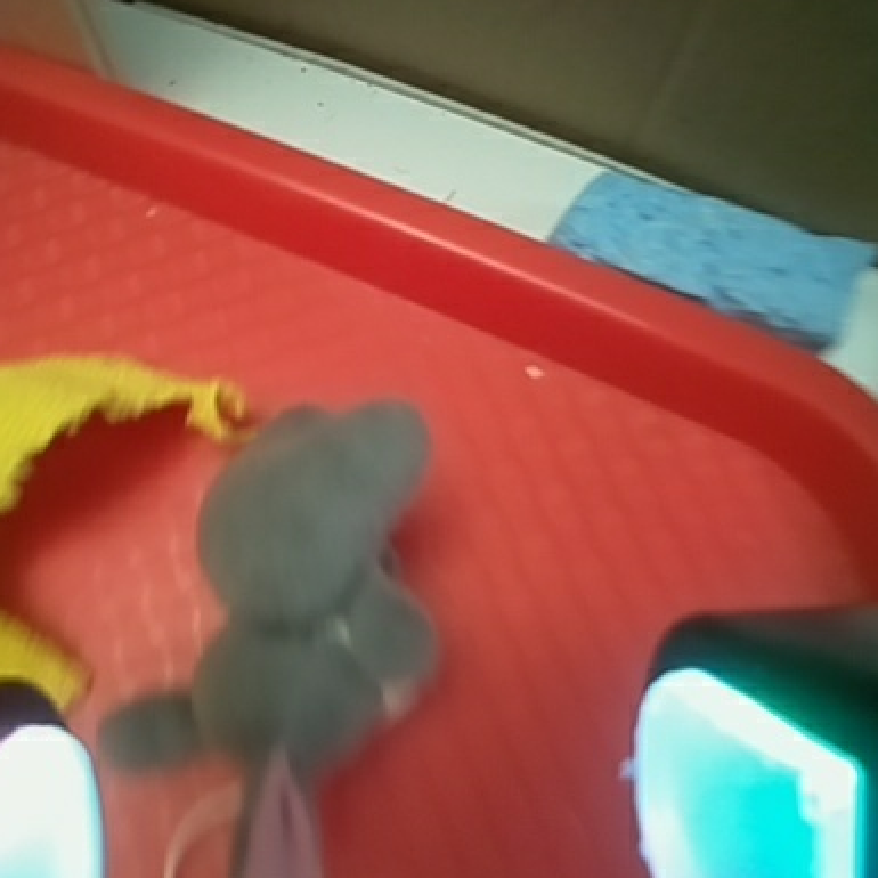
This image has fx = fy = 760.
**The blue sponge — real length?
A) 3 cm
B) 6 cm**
B

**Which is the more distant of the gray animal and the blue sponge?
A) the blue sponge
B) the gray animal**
A

